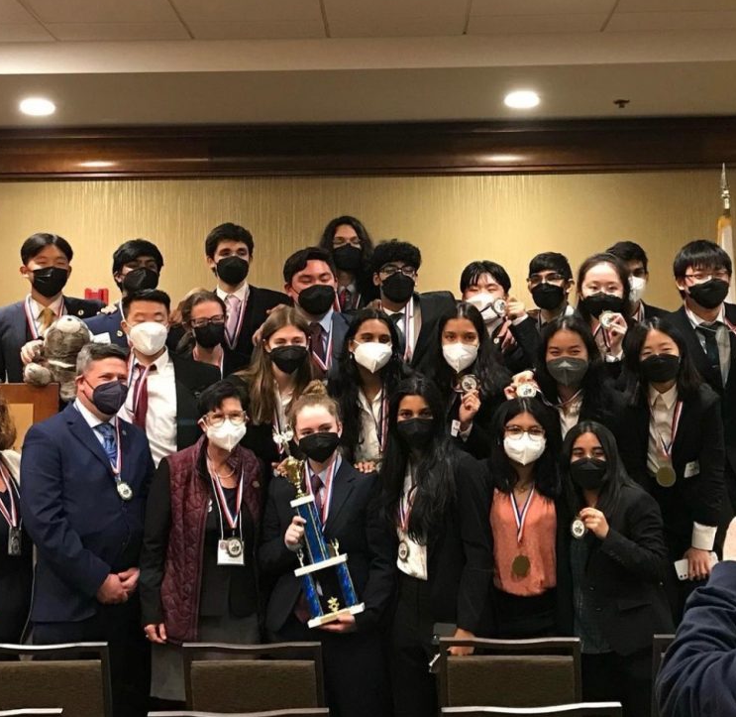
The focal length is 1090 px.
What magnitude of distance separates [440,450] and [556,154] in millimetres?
3537

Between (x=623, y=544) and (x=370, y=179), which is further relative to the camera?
(x=370, y=179)

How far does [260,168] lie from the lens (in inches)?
277

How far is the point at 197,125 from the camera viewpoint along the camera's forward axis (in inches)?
272

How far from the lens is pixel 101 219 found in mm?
7138

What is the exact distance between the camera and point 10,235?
7.17 metres

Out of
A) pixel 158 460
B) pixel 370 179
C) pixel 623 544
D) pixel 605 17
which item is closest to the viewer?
pixel 623 544

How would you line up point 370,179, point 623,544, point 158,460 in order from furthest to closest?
point 370,179, point 158,460, point 623,544

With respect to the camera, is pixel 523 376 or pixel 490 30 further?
pixel 490 30

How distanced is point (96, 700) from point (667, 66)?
429 cm

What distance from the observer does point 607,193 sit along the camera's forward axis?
23.0ft

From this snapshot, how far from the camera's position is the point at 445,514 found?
3.90m

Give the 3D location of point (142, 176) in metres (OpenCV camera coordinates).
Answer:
(-1.46, -1.18, 7.06)

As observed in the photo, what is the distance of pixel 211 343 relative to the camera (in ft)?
15.0

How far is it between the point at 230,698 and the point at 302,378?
1441mm

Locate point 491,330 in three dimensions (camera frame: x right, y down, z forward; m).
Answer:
(0.54, -0.12, 4.73)

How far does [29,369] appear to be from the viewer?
443 cm

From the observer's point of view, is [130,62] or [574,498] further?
[130,62]

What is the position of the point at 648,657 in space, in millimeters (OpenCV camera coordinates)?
(947, 1010, 3703)

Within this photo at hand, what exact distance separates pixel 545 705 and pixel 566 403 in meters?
1.33

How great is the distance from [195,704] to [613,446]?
167cm

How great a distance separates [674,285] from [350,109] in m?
2.35

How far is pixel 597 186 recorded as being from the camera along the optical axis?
702 centimetres
